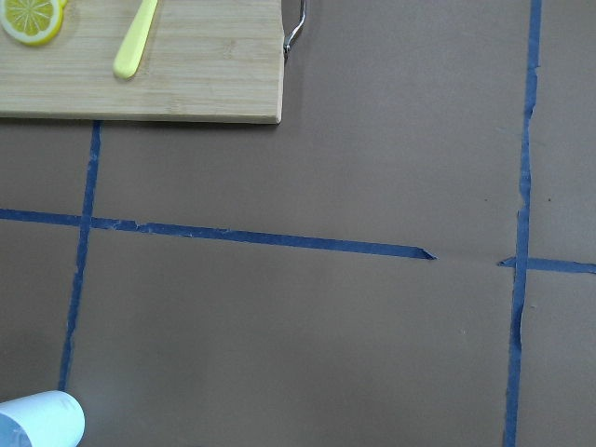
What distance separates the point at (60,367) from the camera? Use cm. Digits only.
39.2

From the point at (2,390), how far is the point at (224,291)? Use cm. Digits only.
22.5

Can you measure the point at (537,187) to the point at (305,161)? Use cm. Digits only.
20.8

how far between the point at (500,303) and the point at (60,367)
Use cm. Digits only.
39.9

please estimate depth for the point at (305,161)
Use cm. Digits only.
39.6

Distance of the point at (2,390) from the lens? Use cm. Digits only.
39.3

